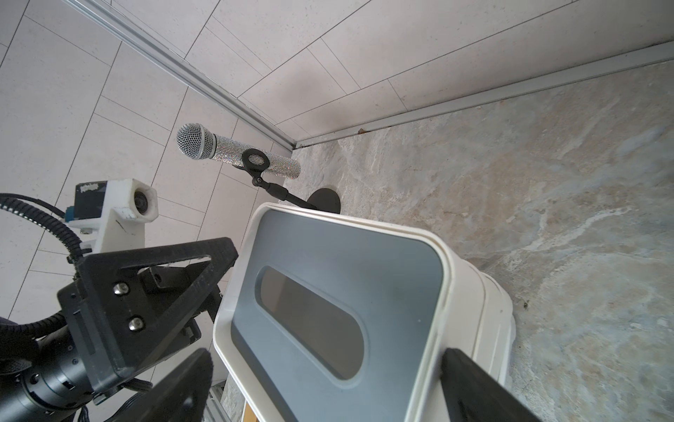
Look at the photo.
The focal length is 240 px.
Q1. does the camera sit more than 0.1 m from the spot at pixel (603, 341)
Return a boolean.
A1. true

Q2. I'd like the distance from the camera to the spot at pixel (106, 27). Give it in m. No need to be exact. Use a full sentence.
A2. Seen from the camera, the spot at pixel (106, 27) lies at a depth of 0.48 m.

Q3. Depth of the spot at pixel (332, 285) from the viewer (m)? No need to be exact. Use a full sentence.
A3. As far as I can tell, the spot at pixel (332, 285) is 0.15 m from the camera.

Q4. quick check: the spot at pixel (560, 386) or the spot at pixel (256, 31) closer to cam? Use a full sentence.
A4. Of the spot at pixel (256, 31) and the spot at pixel (560, 386), the one nearer the lens is the spot at pixel (560, 386).

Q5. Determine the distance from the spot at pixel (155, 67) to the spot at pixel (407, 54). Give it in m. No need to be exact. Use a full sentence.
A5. The distance of the spot at pixel (155, 67) from the spot at pixel (407, 54) is about 0.56 m.

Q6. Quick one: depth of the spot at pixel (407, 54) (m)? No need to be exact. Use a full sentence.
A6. The range from the camera to the spot at pixel (407, 54) is 0.36 m.

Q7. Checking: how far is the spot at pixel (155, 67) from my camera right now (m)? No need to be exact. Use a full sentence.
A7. The camera is separated from the spot at pixel (155, 67) by 0.55 m.

